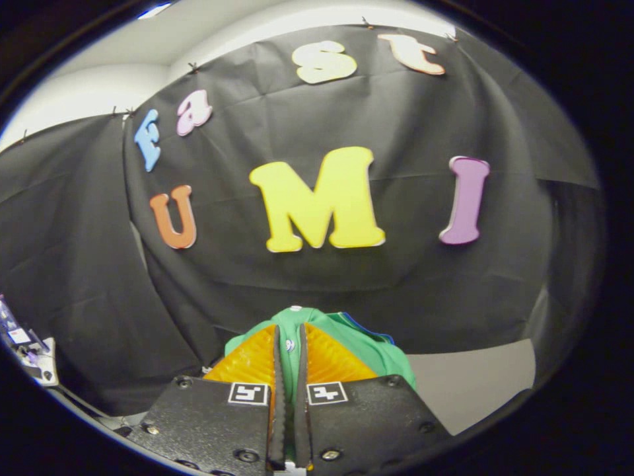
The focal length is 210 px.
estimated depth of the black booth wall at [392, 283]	23.9 inches
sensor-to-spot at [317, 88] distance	16.6 inches
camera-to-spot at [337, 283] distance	25.9 inches
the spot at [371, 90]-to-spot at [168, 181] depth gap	11.5 inches
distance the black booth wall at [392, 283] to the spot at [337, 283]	6.8 inches
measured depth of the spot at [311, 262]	25.8 inches
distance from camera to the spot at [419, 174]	17.8 inches
